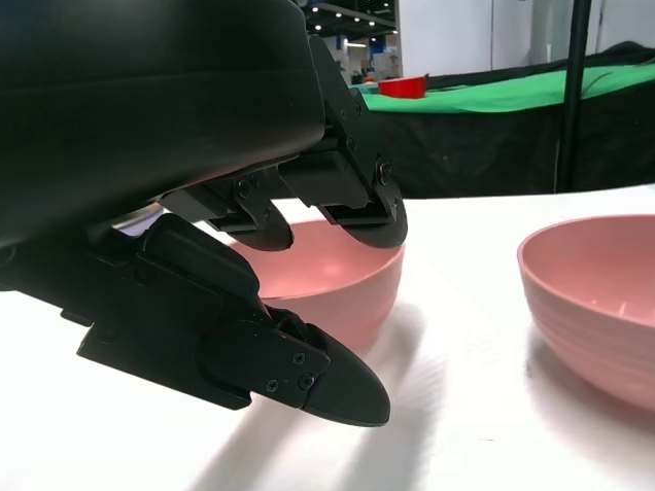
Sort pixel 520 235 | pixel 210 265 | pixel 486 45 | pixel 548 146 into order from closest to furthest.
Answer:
pixel 210 265 < pixel 520 235 < pixel 548 146 < pixel 486 45

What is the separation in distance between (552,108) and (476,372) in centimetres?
63.5

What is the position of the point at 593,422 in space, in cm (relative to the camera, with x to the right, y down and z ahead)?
(11.3, 7.5, 17.0)

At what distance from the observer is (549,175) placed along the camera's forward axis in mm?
726

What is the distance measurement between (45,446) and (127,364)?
0.565 ft

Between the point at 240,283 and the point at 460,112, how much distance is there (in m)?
0.741

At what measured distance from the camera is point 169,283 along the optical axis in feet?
0.286

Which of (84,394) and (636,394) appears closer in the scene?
(636,394)

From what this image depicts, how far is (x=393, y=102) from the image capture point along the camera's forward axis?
80.8cm

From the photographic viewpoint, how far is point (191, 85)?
0.066 meters

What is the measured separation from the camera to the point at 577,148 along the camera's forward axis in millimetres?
688

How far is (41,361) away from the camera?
280mm

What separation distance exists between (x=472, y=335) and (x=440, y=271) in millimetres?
94

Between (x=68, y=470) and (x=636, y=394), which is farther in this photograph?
(x=68, y=470)

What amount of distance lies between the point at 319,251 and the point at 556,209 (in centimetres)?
27.8

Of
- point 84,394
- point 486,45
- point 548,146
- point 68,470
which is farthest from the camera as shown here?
point 486,45

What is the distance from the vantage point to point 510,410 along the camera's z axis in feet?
0.598

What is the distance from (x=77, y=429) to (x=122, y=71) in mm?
219

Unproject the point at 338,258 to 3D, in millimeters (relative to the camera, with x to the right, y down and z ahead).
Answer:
(8, 10, 311)

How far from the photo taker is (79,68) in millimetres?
56

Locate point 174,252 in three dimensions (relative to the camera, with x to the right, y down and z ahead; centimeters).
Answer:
(-3.4, 0.2, 9.1)

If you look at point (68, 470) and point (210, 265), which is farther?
point (68, 470)

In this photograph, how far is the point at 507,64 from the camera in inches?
65.48
